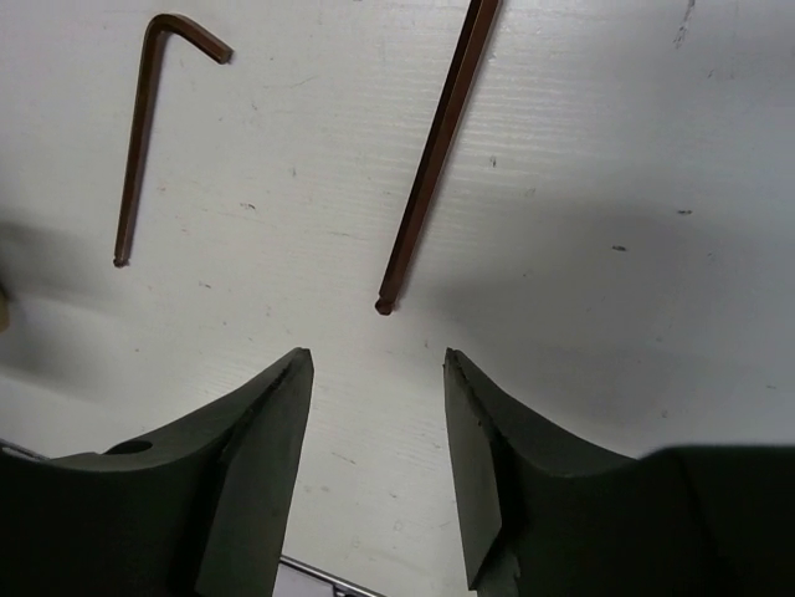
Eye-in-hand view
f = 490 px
**Question:** Advance the TCP 7 cm along its approach direction: would it remain short of the brown hex key located at (180, 25)?
**Answer:** yes

**Question:** Checking alignment with the brown hex key located at (180, 25): does the arm go left or right?
**Answer:** left

